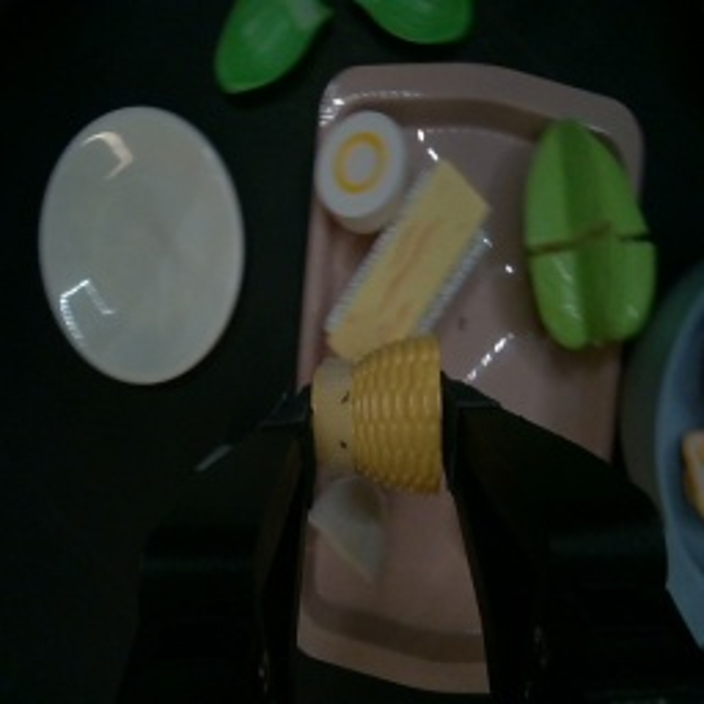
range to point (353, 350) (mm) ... 193
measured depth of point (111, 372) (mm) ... 223
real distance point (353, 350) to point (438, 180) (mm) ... 68
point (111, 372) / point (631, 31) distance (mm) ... 295
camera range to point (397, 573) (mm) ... 229
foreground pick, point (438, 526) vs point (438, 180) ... point (438, 180)
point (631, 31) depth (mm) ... 215
